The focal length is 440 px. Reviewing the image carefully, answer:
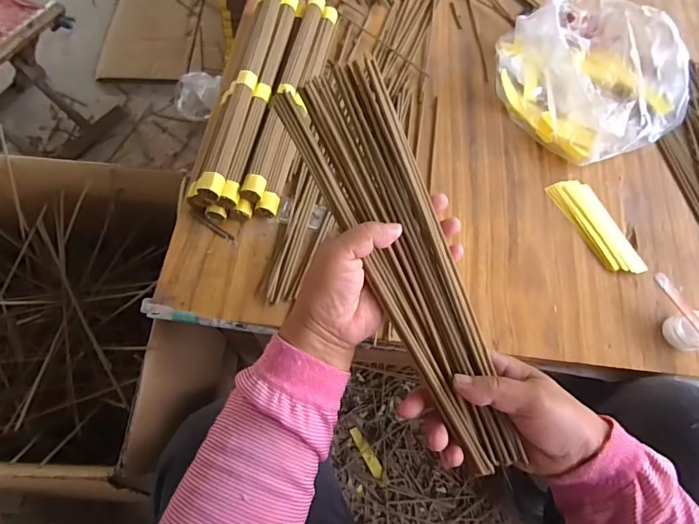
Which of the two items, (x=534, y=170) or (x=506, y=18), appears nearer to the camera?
(x=534, y=170)

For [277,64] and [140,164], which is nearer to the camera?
[277,64]

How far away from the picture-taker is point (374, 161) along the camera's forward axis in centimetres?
33.6

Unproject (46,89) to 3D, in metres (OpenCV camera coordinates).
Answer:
(-0.678, -0.387, 0.979)

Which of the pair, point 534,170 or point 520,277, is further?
point 534,170

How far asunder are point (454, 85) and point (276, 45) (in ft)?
0.754

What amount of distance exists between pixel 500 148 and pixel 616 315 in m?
0.227

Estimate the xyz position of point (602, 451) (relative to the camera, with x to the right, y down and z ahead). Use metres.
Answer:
(0.172, 0.129, 0.298)

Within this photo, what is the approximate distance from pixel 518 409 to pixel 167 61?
3.980 ft

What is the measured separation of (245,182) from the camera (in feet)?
1.502

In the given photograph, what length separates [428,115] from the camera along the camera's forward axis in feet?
1.784

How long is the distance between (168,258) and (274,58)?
10.65 inches

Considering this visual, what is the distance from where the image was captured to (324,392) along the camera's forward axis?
31.4cm

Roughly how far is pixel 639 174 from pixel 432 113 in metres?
0.253

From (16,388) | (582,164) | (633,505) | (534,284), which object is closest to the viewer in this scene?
(633,505)

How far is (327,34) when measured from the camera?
575 mm

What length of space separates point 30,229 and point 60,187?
0.071 meters

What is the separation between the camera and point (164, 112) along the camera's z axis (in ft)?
3.505

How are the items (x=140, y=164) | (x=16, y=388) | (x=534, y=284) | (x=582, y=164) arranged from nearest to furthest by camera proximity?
(x=534, y=284) → (x=582, y=164) → (x=16, y=388) → (x=140, y=164)

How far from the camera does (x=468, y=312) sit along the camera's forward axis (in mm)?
325

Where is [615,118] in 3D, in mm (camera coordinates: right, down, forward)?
(301, -163, 495)

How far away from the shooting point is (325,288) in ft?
1.002

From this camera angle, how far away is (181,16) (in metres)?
1.199
